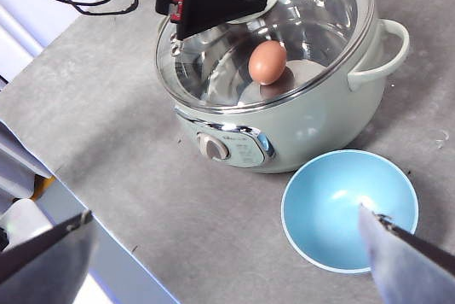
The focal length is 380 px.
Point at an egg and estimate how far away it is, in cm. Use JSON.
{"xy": [267, 58], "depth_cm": 45.0}
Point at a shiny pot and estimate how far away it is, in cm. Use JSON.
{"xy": [244, 124], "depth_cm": 36.8}
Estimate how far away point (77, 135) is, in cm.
63.7
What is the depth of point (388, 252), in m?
0.113
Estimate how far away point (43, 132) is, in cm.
67.3
